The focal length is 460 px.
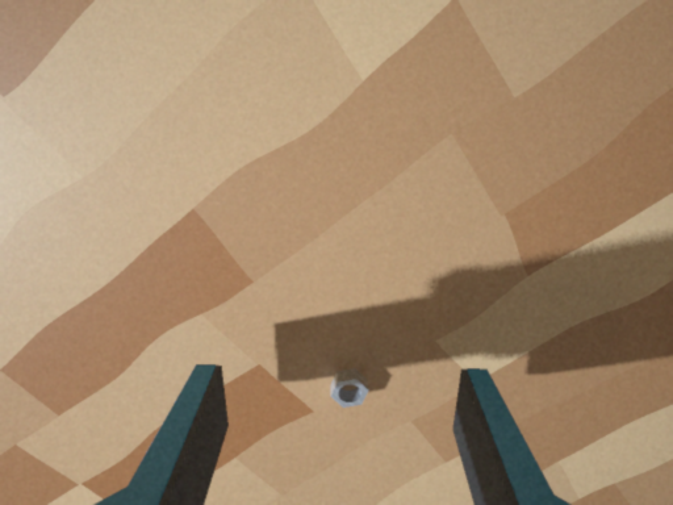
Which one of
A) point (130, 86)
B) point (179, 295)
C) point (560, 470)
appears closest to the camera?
point (130, 86)

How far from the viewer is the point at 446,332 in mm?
131

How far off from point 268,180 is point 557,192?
0.072m

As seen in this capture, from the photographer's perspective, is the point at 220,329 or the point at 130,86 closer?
the point at 130,86

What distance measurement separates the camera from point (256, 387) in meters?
0.136

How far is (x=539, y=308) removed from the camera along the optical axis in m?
0.129

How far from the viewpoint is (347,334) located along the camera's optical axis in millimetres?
130

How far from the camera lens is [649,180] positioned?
114mm

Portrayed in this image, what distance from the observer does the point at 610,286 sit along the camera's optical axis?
0.127 m

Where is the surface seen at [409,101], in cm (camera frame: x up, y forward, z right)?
(3.4, 10.4, 1.7)

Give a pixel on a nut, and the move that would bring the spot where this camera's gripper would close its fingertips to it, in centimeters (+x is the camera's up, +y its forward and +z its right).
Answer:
(348, 395), offset (-0.5, 1.7, 0.3)

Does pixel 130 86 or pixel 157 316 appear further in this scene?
pixel 157 316

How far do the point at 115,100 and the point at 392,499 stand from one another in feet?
0.490

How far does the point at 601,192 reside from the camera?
115mm

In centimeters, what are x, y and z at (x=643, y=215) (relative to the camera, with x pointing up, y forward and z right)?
(1.0, 11.8, 7.9)

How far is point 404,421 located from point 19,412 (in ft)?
0.384

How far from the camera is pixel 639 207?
11.7 cm
